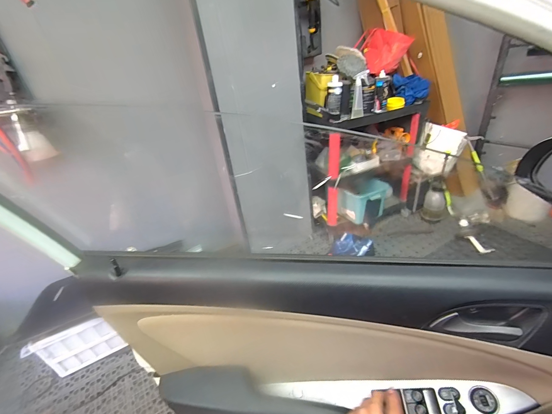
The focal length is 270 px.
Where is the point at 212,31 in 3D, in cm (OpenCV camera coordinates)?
(-28.6, -78.7, 121.7)

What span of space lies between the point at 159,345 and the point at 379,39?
6.234 feet

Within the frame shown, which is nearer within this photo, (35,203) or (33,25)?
(33,25)

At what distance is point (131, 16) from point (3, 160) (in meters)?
0.905

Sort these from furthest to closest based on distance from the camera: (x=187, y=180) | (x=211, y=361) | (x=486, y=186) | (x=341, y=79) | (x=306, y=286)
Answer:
(x=486, y=186)
(x=187, y=180)
(x=341, y=79)
(x=211, y=361)
(x=306, y=286)

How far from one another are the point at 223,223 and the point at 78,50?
1190 mm

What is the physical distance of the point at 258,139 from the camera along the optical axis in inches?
63.05

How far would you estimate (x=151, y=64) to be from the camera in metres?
1.418

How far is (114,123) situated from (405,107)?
1.695 metres

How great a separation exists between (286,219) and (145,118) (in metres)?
1.070

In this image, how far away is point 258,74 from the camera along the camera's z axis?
1404 millimetres

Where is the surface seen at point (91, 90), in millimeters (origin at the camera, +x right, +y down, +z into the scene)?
(-938, -594, 1381)

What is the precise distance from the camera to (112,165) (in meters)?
1.584

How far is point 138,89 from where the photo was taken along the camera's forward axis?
57.82 inches

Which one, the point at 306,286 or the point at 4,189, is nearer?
the point at 306,286

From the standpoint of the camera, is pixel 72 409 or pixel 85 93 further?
pixel 85 93

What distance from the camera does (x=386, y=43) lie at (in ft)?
5.298

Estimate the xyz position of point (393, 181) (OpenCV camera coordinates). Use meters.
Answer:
(0.884, -0.189, 2.040)

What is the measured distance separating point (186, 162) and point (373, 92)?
1199 mm

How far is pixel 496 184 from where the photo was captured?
2.063 m

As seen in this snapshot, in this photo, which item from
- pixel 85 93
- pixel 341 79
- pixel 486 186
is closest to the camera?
pixel 85 93

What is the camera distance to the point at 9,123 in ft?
3.891

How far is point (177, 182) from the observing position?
5.766ft
